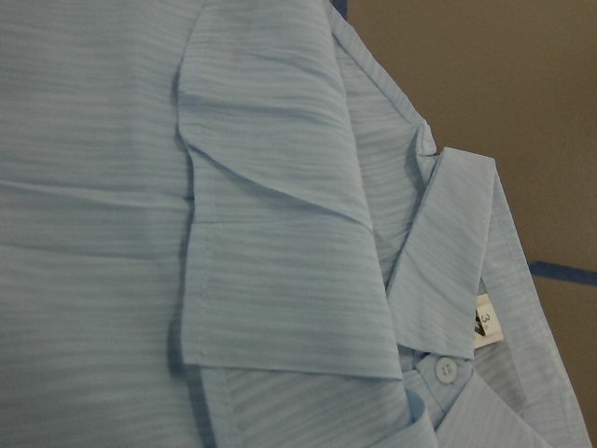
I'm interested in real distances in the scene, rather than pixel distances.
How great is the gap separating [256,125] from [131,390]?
4.95 inches

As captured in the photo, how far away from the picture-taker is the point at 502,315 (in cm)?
23.8

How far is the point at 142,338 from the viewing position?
15.8cm

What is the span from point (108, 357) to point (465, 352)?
0.550ft

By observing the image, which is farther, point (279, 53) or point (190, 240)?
point (279, 53)

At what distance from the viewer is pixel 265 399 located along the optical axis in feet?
0.56

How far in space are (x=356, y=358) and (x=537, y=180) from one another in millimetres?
189

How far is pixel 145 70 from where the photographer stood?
19.4cm

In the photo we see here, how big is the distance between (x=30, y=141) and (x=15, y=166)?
0.01 meters

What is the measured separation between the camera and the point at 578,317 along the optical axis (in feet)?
0.88

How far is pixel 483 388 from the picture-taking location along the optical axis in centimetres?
22.0

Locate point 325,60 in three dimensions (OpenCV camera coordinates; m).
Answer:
(0.013, -0.083, 0.220)

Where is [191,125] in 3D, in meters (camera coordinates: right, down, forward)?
(-0.049, -0.044, 0.196)

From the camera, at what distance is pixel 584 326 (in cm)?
26.7

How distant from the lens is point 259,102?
0.21 meters

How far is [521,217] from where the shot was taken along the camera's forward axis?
271 millimetres

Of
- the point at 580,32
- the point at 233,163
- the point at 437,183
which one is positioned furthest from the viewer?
the point at 580,32

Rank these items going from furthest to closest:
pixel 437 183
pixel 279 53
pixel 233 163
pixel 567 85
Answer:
pixel 567 85 > pixel 437 183 > pixel 279 53 > pixel 233 163

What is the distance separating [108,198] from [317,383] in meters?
0.11

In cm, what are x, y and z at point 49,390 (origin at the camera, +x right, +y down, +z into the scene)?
(-8.3, 5.6, 14.2)

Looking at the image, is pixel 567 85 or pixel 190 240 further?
pixel 567 85

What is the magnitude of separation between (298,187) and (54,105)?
0.11 metres

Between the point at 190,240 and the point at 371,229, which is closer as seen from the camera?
the point at 190,240
